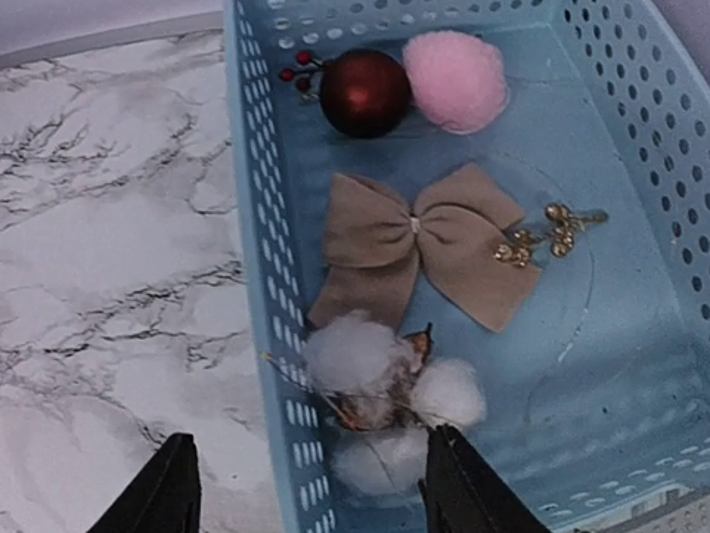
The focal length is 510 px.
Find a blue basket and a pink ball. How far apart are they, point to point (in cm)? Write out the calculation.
Blue basket: at (636, 380), depth ≈ 20.1 cm
Pink ball: at (456, 71), depth ≈ 24.2 cm
Offset across the image ≈ 17.4 cm
Depth offset = 24.2 - 20.1 = 4.1 cm
Straight-line distance = sqrt(offset across the image^2 + depth offset^2) = sqrt(17.4^2 + 4.1^2) = 17.9 cm
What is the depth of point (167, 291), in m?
0.260
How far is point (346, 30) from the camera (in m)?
0.290
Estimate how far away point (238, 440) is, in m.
0.221
